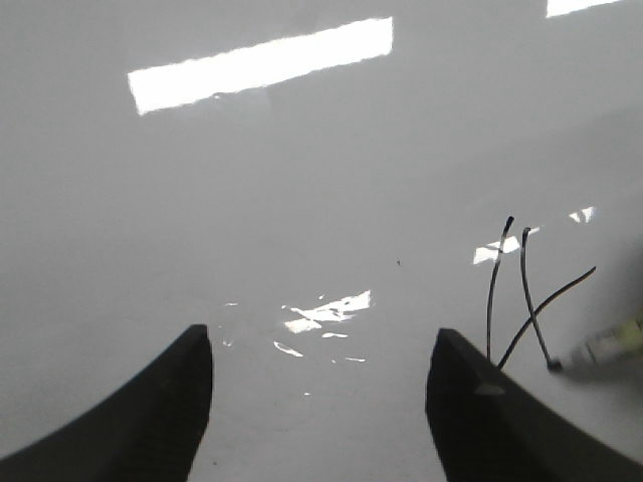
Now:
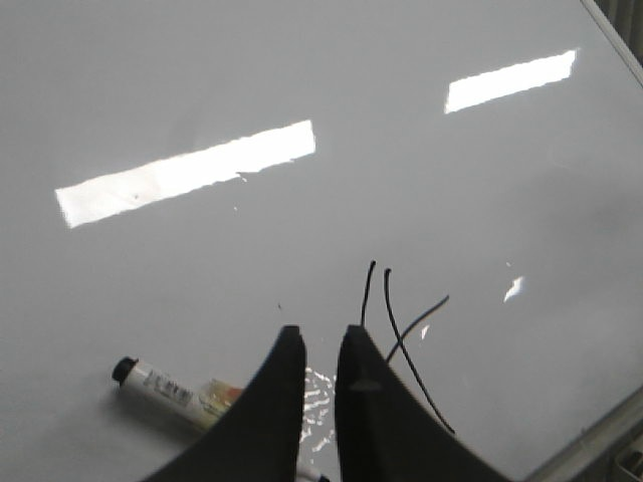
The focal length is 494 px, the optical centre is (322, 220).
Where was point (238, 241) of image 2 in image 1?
[357, 183]
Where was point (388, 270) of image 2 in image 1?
[527, 231]
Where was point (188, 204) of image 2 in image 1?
[303, 133]
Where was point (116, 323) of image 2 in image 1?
[221, 267]
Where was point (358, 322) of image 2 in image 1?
[486, 291]
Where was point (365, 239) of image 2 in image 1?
[505, 192]
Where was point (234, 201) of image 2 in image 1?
[356, 133]
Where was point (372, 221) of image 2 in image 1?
[515, 170]
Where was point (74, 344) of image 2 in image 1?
[177, 287]
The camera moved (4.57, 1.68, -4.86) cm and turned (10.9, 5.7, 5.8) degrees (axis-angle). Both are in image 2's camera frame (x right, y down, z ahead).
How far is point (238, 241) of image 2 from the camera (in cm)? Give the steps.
Match in image 1: (357, 183)
Lens distortion: small
Corrected for the turn = (357, 183) rotated by (-10.9, -5.7, -5.8) degrees = (309, 276)
Parallax in x = 309 - 238 = 71 px
Pixels from centre = 309 - 322 = -13 px
Depth = (focal length * move right - pixels from centre * move ahead) / parallax = (494 * 4.57 - (-13) * (-4.86)) / 71 = (2257.58 - 63.18) / 71 = 2194.4 / 71 = 30.9 cm
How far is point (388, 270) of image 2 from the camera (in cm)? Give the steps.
Match in image 1: (527, 231)
Lens distortion: small
Corrected for the turn = (527, 231) rotated by (-10.9, -5.7, -5.8) degrees = (479, 306)
Parallax in x = 479 - 388 = 91 px
Pixels from centre = 479 - 322 = 157 px
Depth = (focal length * move right - pixels from centre * move ahead) / parallax = (494 * 4.57 - 157 * (-4.86)) / 91 = (2257.58 - (-763.02)) / 91 = 3020.6 / 91 = 33.2 cm
